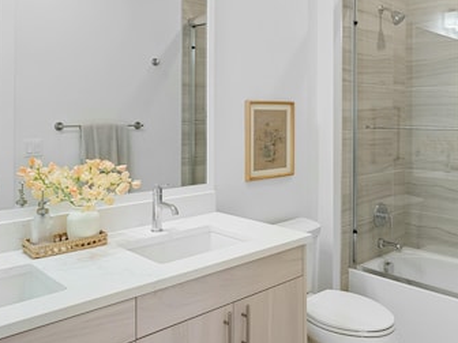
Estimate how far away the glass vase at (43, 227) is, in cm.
154.7
